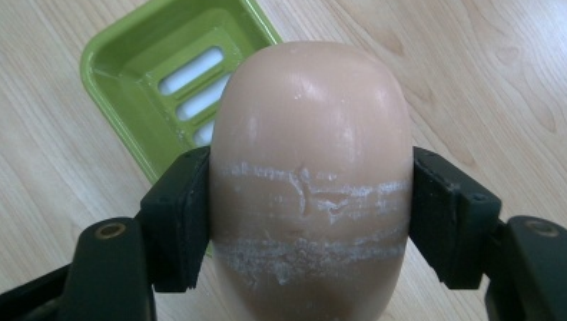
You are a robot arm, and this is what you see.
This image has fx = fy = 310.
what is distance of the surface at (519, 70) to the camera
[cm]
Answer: Depth: 19.3cm.
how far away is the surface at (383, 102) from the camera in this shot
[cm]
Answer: About 7.5cm.
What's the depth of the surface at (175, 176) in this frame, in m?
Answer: 0.077m from the camera.
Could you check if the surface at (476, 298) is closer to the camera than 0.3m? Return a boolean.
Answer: true
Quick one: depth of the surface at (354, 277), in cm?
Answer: It's roughly 7.4cm from the lens.
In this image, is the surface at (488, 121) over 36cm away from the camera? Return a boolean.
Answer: false
